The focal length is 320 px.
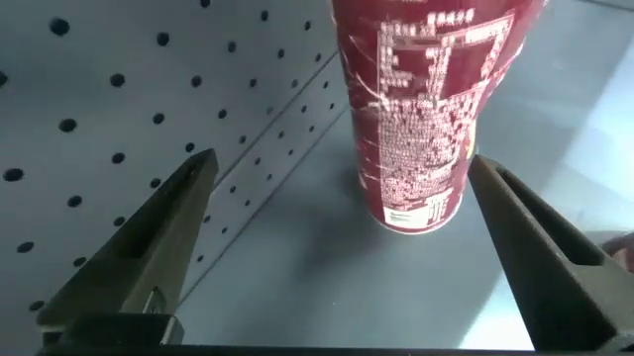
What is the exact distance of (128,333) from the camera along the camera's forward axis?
0.061 metres

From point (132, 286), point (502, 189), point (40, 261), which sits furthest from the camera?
point (40, 261)

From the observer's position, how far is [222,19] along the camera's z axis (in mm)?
146

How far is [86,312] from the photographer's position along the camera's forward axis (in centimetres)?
6.4

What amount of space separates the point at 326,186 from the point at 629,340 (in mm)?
184

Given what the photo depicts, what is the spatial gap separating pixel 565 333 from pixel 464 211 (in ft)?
0.453

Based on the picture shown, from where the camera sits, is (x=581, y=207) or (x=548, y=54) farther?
(x=548, y=54)

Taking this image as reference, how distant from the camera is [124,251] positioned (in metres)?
0.079

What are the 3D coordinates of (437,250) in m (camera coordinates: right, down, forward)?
(0.075, 0.043, 0.199)

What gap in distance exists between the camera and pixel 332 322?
0.635 feet

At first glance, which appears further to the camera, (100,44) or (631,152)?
(631,152)

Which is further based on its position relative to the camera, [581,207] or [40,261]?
[581,207]

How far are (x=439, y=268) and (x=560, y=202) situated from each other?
0.106 meters

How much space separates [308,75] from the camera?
0.696ft

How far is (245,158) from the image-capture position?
204 millimetres

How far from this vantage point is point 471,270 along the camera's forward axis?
19.0cm

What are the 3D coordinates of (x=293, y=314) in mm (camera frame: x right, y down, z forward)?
(-13, 83, 201)

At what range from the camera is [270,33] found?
172mm

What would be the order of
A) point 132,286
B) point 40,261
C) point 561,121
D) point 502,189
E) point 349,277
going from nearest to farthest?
point 132,286 < point 502,189 < point 40,261 < point 349,277 < point 561,121

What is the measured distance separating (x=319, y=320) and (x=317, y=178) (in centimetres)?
9.8

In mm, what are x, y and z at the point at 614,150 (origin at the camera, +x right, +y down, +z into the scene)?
(220, -22, 236)
